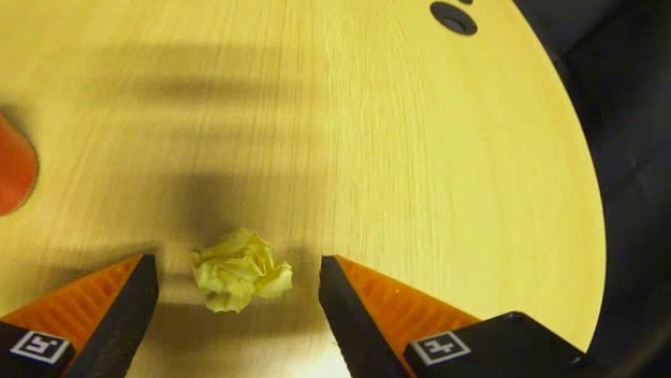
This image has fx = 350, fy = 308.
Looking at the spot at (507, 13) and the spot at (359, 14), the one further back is the spot at (507, 13).
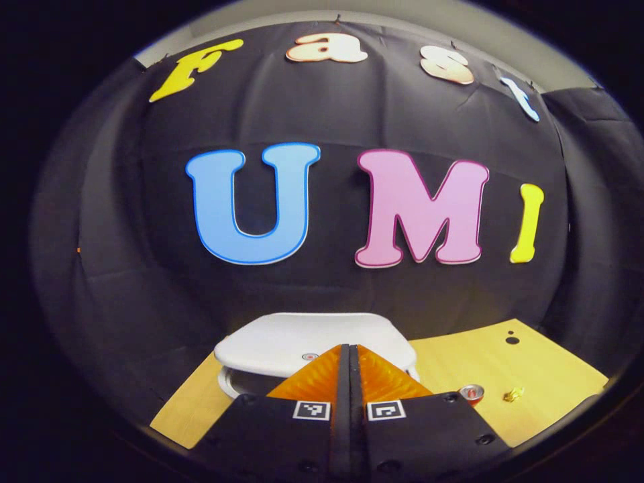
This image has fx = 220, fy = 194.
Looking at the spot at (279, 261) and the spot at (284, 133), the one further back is the spot at (279, 261).
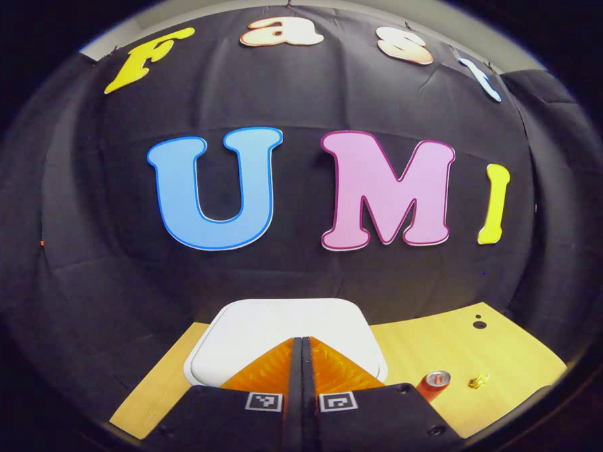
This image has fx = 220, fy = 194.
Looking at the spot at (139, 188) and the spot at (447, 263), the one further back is the spot at (447, 263).
